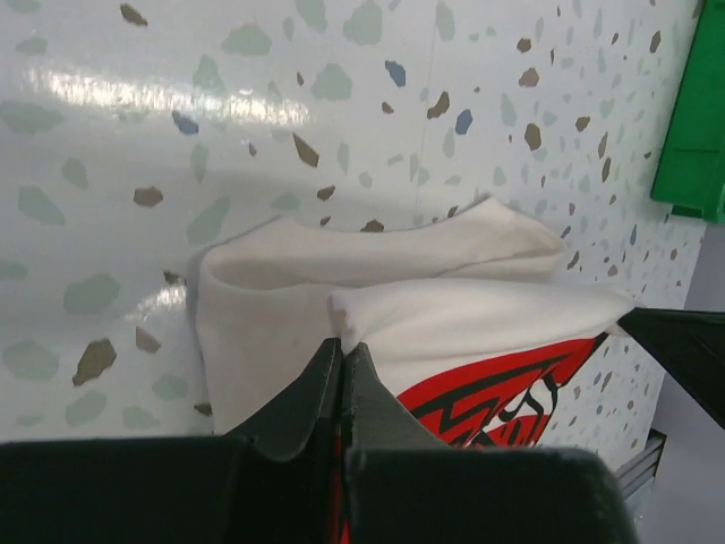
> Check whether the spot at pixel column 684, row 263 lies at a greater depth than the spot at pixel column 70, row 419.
Yes.
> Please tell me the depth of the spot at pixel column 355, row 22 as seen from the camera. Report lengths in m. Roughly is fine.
~0.20 m.
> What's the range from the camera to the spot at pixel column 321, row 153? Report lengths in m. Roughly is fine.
~0.21 m.
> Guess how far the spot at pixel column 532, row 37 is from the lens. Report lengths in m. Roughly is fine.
~0.28 m.
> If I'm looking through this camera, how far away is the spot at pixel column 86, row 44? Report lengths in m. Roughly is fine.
~0.15 m.
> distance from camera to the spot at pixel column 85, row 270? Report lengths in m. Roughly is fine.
~0.16 m.
